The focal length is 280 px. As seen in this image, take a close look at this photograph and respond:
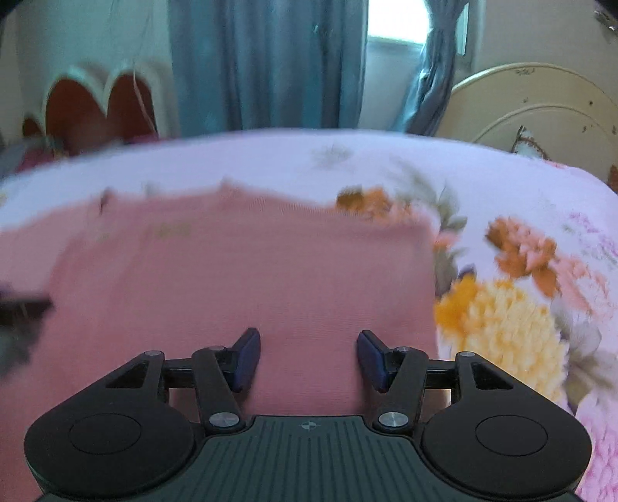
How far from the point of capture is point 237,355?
0.331ft

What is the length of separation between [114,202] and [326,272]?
0.27 metres

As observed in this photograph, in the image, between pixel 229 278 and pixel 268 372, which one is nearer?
pixel 268 372

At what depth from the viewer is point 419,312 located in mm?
168

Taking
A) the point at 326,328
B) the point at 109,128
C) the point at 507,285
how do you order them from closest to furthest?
1. the point at 326,328
2. the point at 507,285
3. the point at 109,128

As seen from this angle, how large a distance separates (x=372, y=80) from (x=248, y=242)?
1.15m

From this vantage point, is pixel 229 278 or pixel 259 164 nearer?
pixel 229 278

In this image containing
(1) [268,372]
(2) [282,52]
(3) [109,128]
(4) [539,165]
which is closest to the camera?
(1) [268,372]

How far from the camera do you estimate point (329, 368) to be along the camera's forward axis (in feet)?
0.47

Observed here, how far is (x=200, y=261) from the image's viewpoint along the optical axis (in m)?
0.20

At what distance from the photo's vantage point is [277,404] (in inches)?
4.97

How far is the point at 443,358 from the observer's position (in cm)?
15.0

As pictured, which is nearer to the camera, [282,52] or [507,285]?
[507,285]

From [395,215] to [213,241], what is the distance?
16.4cm

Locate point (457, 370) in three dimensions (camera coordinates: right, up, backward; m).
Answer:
(0.048, -0.033, -0.078)

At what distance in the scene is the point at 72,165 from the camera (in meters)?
0.43

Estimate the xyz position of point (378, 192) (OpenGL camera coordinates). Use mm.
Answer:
(74, 77, -282)

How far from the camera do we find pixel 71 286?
0.591 feet

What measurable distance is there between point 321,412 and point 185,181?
0.29 meters

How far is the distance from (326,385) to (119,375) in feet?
0.32

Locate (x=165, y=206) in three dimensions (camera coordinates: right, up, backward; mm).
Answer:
(-145, 63, -266)

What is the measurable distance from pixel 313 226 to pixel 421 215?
4.22 inches

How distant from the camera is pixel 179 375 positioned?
8.6 cm
